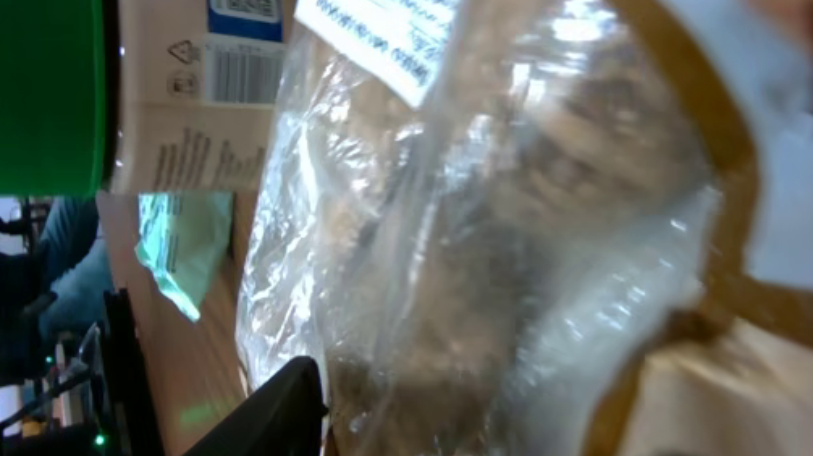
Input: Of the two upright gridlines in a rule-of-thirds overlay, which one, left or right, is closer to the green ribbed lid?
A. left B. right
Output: A.
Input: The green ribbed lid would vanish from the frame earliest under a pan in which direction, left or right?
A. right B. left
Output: A.
